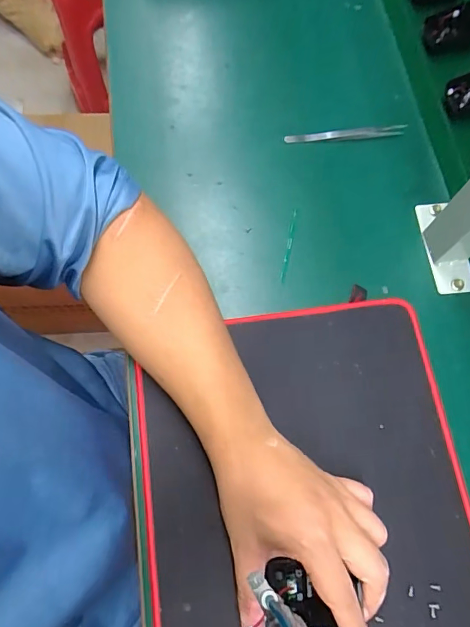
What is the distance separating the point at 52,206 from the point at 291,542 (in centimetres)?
28.2

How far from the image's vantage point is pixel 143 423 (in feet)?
1.214

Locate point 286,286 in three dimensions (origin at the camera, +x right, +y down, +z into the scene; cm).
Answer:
(5.0, -2.7, 41.6)

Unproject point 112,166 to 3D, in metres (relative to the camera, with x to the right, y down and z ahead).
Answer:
(-0.098, -0.117, 0.339)

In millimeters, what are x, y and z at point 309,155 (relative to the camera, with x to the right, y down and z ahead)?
(81, -172, 461)

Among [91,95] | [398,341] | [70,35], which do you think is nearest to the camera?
[398,341]

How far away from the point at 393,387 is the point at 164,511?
22.7 centimetres

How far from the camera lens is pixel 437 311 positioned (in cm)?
40.6

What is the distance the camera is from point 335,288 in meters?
0.412

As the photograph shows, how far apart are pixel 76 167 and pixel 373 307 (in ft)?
0.930

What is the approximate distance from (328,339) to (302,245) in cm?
10.2

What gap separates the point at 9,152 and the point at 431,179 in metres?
0.395

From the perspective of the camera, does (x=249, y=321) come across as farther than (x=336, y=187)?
No

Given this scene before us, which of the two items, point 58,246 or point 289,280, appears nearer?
point 58,246

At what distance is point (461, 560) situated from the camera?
33.8 cm

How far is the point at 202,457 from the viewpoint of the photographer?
1.169ft

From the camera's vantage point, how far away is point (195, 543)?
13.57 inches

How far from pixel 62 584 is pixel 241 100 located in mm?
481

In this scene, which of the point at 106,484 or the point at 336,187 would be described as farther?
the point at 336,187

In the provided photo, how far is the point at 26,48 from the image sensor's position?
4.193ft

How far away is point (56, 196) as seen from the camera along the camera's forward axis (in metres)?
0.298

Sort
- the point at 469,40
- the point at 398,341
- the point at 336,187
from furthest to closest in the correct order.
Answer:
the point at 469,40, the point at 336,187, the point at 398,341

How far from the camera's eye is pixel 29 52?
1.287m
